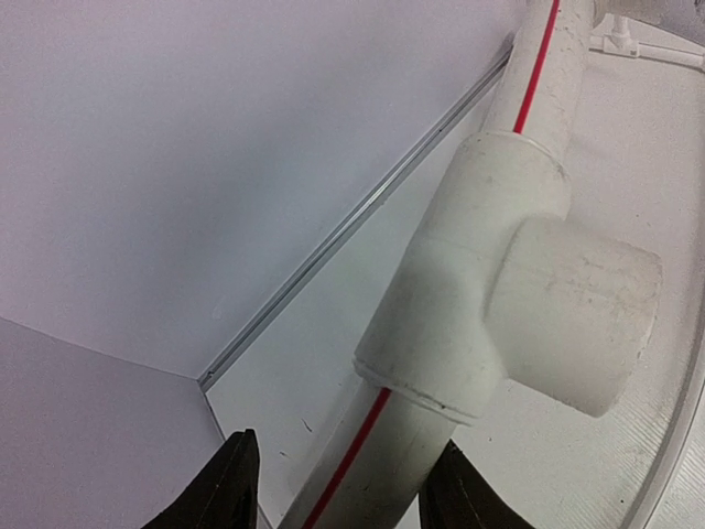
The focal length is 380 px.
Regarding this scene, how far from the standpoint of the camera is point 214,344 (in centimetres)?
65.2

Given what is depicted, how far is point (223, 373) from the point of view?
0.64 metres

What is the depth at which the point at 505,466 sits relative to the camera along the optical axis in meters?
0.36

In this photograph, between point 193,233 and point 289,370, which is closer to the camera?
point 193,233

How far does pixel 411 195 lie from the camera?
585 mm

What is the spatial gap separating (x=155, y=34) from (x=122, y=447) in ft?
1.72

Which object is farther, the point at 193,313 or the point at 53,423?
the point at 193,313

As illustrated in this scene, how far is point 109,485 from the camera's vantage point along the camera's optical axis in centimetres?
34.4

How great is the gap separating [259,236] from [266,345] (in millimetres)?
185

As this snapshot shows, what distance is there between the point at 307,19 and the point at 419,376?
18.36 inches

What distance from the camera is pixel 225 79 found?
402 mm

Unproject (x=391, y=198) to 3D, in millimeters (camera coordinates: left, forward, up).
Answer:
(-79, 603, 96)

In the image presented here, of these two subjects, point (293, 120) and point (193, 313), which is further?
point (193, 313)

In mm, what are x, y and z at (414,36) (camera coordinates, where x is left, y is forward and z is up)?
(-110, 503, 339)

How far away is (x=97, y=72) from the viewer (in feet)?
1.01

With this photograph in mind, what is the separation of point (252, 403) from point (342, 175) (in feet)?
1.31

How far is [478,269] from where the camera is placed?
0.08 m

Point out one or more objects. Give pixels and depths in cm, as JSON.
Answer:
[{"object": "plain tee fitting", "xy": [485, 287], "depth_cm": 7.9}]
